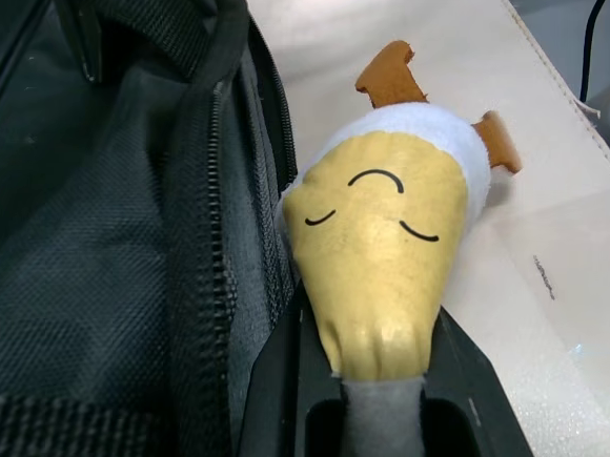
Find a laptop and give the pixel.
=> Can't see any laptop
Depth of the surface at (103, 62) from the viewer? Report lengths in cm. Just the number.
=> 14.6
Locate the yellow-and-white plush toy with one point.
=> (383, 245)
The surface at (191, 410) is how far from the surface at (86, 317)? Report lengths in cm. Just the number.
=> 2.8
